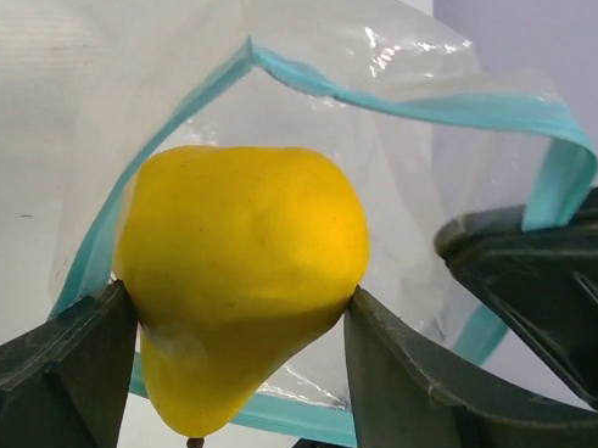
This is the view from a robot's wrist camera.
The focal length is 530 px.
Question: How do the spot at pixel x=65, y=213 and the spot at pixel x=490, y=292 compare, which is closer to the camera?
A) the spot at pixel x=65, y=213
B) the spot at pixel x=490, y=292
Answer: B) the spot at pixel x=490, y=292

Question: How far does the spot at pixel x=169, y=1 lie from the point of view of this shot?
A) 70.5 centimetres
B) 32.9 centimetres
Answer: B) 32.9 centimetres

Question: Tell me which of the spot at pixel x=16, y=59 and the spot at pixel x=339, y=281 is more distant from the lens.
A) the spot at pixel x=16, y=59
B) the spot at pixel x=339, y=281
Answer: A) the spot at pixel x=16, y=59

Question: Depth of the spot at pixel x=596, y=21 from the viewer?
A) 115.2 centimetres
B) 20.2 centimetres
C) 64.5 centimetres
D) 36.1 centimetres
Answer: C) 64.5 centimetres

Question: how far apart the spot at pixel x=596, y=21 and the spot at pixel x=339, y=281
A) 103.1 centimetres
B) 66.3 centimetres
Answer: B) 66.3 centimetres

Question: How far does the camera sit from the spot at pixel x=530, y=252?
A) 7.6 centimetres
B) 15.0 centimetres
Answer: B) 15.0 centimetres

